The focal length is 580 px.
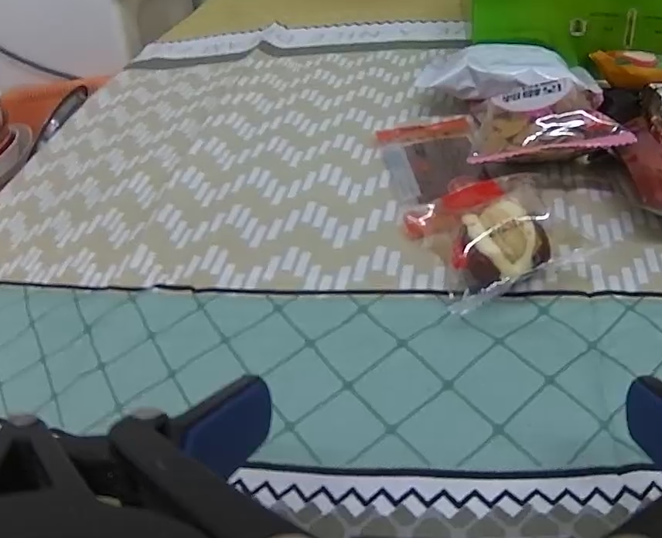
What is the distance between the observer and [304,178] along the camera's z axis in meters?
0.317

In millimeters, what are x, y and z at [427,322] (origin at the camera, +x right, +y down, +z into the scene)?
(38, 21, 227)

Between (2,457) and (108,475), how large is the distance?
2.0cm

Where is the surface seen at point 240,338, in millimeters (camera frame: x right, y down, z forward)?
(-38, 28, 237)

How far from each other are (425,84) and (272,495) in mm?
248

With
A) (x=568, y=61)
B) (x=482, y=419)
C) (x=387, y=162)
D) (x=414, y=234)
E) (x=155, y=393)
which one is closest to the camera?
(x=482, y=419)

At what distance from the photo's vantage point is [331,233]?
10.96 inches

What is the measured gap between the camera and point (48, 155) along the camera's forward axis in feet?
1.299

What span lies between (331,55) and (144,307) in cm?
28.4

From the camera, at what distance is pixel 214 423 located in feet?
0.390

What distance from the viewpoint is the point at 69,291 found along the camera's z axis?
0.909 ft

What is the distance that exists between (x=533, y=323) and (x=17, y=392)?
9.01 inches

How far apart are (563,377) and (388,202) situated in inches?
5.16

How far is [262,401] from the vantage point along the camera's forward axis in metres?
0.140

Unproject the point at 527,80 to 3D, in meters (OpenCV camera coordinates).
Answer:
(0.112, -0.111, 0.311)

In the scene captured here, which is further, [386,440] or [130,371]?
[130,371]

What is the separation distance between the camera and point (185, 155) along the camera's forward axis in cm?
35.3

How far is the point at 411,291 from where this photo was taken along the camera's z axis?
9.48 inches

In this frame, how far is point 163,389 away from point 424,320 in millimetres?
110

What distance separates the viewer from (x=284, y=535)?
0.217 ft

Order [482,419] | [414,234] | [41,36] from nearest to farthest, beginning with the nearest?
[482,419] → [414,234] → [41,36]

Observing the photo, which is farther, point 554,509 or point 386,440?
point 386,440
